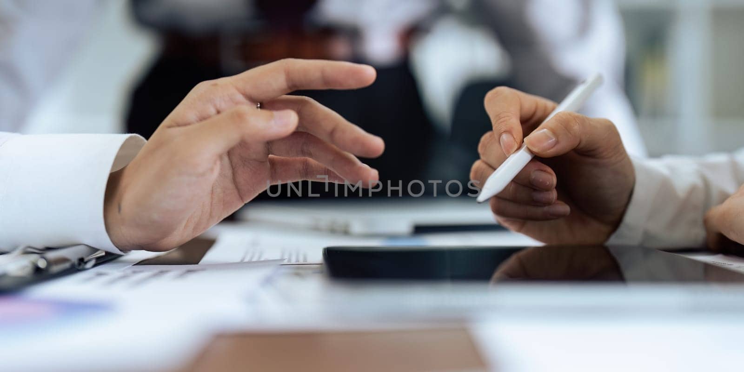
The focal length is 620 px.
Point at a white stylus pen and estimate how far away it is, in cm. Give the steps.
Pixel: (524, 152)
Endpoints: (478, 202), (599, 74)
Span in pixels = sqrt((599 - 478)^2 + (202 - 74)^2) = 176 px
Actual span ≈ 10.0 cm
Distance = focal length * actual span / span in pixels = 620 * 10.0 / 176 = 35.2 cm
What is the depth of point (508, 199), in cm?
42.9
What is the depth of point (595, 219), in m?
0.449
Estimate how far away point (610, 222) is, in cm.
44.7
